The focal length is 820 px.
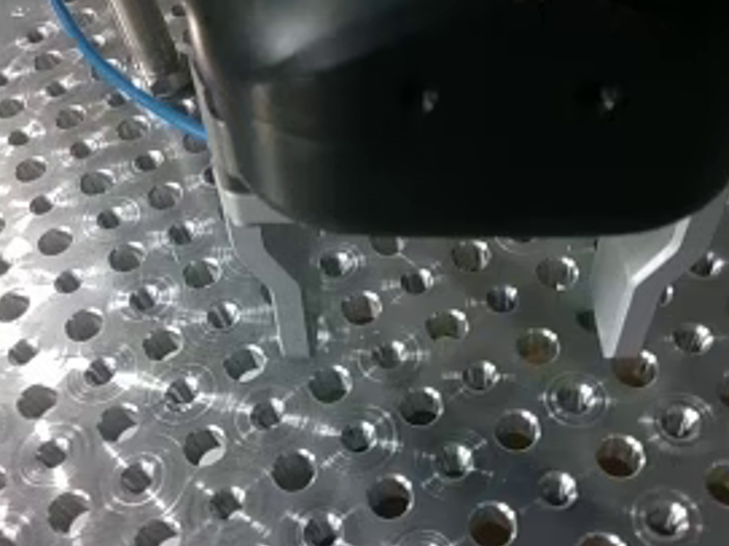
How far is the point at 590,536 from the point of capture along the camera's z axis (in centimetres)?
14.7

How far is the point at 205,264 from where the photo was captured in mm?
198

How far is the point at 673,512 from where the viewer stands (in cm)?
14.9

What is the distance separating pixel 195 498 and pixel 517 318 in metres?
0.08

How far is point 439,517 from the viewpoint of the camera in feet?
0.50

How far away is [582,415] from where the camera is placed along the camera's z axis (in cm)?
16.1

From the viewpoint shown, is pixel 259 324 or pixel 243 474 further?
pixel 259 324

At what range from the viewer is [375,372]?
17.3 centimetres

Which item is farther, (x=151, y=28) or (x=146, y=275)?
(x=151, y=28)

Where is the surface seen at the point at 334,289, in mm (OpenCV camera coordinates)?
(-7, 4, 187)

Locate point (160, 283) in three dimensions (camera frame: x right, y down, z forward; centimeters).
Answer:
(-4.8, 0.3, 19.5)

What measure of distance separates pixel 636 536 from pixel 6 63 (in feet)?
0.72

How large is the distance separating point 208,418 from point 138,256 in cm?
5.1

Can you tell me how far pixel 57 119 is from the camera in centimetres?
23.5

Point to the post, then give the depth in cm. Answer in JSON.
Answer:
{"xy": [135, 12], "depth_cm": 21.4}

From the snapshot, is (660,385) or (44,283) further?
(44,283)

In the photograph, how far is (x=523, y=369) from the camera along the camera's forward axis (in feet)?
0.56
